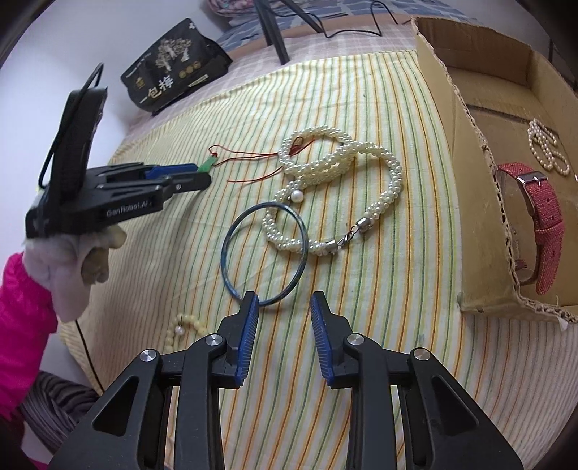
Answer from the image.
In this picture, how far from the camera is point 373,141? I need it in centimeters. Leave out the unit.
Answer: 14.4
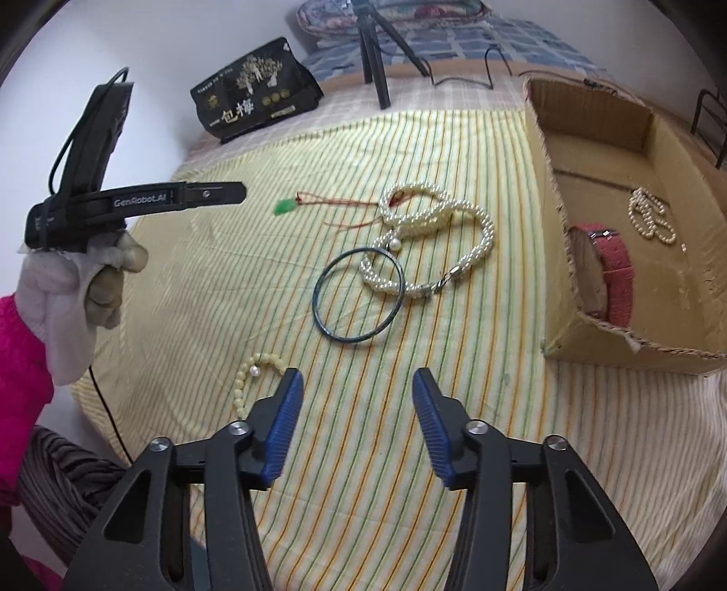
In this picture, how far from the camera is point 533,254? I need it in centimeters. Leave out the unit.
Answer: 16.4
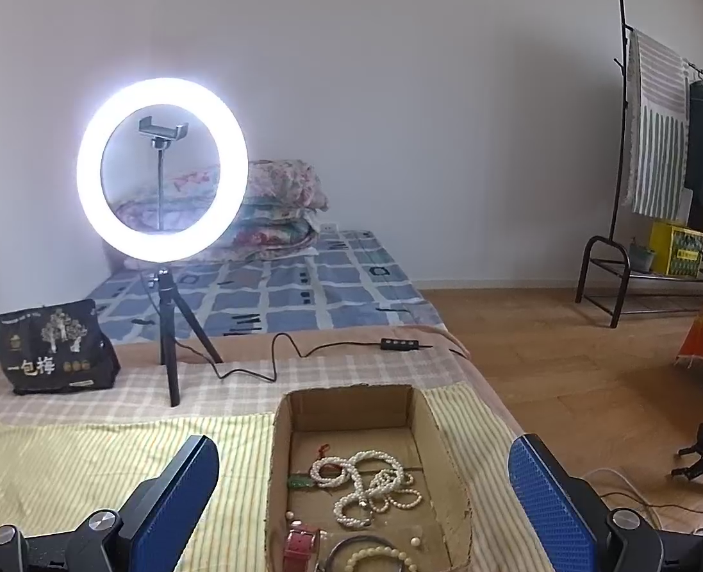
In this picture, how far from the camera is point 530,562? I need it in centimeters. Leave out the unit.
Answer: 28.1
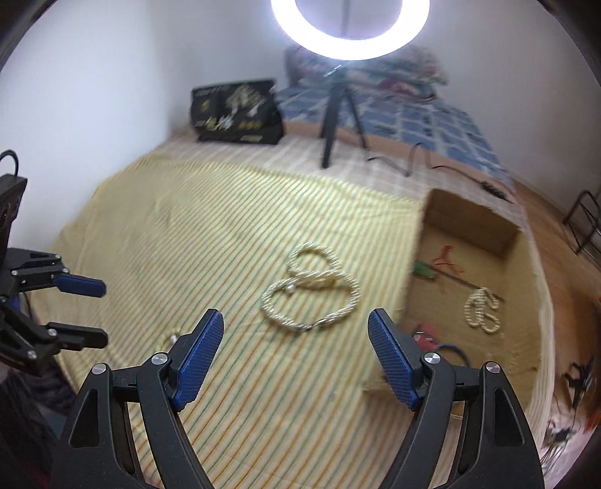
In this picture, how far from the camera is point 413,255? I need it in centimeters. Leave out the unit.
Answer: 19.6
